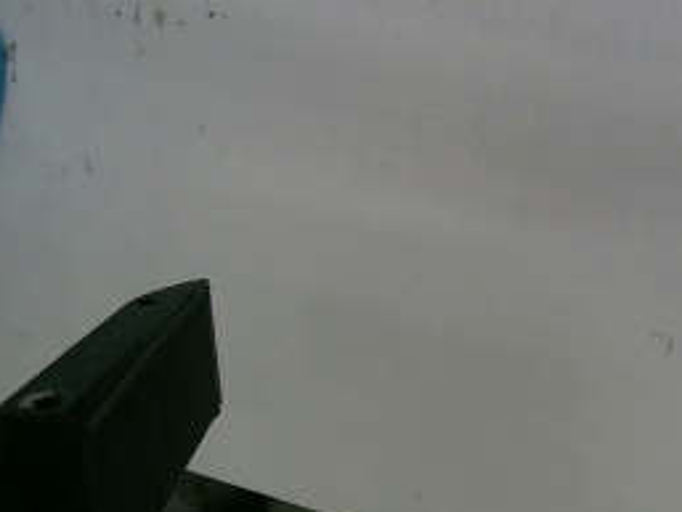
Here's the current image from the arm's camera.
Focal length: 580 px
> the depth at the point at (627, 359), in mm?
186 millimeters
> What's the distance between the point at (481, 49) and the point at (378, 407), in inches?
5.4 inches
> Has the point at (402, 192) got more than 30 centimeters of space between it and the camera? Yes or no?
no
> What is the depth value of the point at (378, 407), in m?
0.222 meters
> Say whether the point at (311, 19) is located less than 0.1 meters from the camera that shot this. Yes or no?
no
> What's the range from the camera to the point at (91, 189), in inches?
10.2 inches
